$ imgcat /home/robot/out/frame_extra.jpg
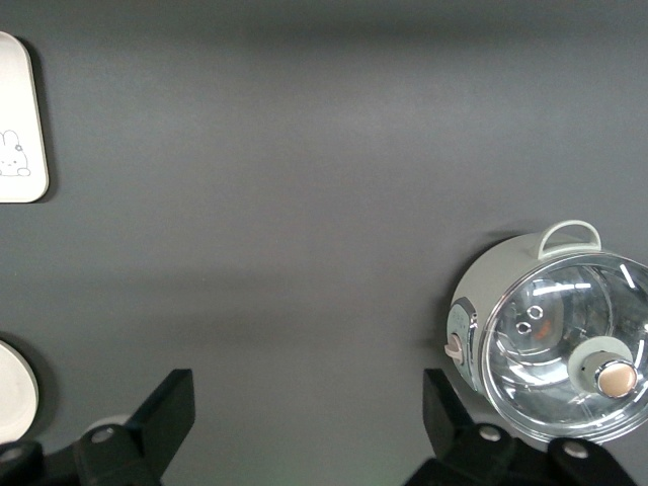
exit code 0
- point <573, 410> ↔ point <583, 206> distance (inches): 10.9
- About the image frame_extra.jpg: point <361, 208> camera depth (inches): 21.8
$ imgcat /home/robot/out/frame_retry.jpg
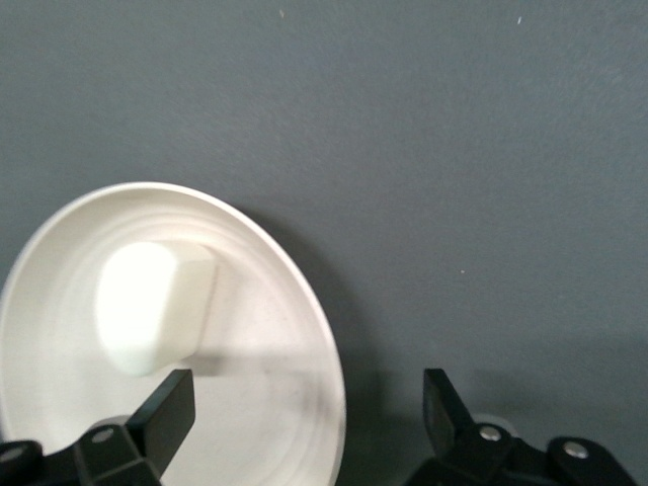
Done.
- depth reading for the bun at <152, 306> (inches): 6.7
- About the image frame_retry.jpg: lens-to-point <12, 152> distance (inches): 9.2
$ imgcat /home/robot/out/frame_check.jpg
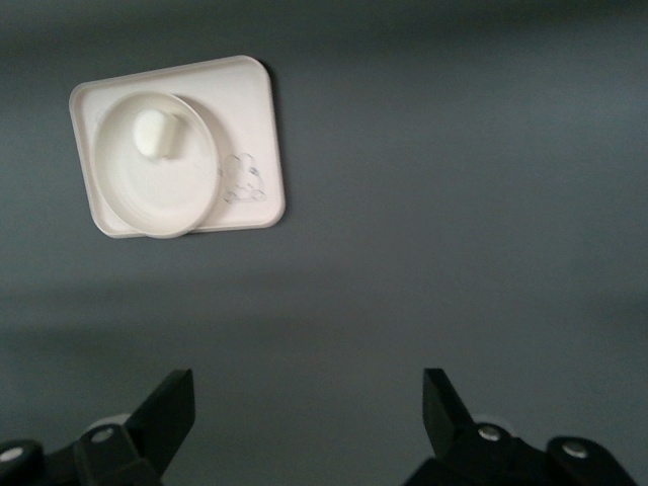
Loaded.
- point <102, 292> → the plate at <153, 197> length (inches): 7.3
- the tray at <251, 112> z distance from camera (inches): 20.1
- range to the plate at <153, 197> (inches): 22.4
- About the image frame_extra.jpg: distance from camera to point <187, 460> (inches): 25.2
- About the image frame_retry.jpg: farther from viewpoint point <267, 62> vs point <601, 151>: point <267, 62>
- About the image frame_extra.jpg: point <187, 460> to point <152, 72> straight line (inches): 23.5
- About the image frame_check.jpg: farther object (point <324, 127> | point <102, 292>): point <102, 292>
